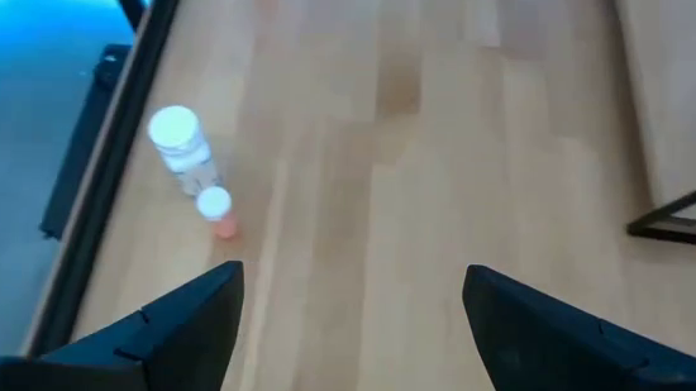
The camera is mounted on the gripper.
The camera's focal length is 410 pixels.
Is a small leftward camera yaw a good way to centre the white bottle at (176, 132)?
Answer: yes
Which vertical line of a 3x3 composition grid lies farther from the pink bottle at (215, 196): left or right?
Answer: right
